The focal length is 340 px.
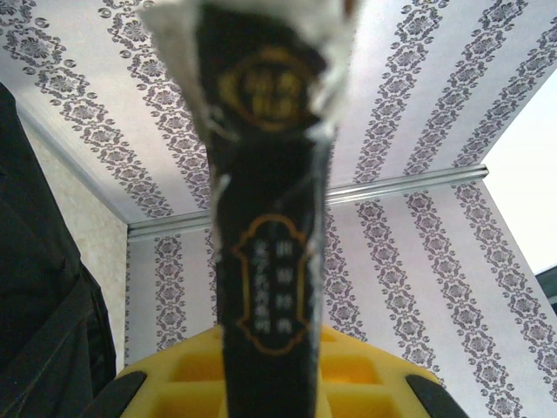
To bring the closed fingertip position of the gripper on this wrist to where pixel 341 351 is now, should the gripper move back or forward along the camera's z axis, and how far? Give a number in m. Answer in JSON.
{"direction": "back", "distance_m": 0.021}

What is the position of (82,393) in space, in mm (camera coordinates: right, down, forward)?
(-176, 167, 312)

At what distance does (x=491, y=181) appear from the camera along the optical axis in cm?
92.6

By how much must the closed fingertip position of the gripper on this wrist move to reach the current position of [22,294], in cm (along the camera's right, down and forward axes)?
(-19.1, 2.9, 16.4)

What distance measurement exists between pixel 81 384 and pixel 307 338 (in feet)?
1.140

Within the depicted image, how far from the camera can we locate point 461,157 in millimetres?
879

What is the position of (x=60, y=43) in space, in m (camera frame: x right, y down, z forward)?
(-0.275, -0.218, 0.438)

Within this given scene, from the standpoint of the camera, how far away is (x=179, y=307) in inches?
31.98

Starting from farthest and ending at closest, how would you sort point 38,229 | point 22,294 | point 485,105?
point 485,105 > point 38,229 > point 22,294

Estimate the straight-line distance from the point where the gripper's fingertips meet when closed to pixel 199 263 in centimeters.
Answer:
79.3

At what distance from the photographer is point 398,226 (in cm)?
87.4

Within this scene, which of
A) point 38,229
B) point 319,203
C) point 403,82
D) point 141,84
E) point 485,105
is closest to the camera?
point 319,203

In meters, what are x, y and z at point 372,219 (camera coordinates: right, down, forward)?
(0.259, 0.021, 0.886)

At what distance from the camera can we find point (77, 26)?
1.391 ft

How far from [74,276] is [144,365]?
0.294 meters

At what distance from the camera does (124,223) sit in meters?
0.849

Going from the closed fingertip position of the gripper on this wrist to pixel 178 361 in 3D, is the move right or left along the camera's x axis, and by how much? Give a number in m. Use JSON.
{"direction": "left", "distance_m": 0.020}

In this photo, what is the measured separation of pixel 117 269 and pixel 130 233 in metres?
0.169

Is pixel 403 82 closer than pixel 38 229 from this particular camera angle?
No

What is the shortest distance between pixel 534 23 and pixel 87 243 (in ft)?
2.774

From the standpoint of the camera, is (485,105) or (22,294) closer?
(22,294)

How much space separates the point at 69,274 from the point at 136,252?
59.8 cm

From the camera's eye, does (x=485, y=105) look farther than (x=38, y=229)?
Yes

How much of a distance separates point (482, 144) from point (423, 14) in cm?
47.7

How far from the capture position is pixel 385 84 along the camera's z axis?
609 mm

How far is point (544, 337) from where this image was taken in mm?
743

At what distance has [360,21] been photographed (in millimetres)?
489
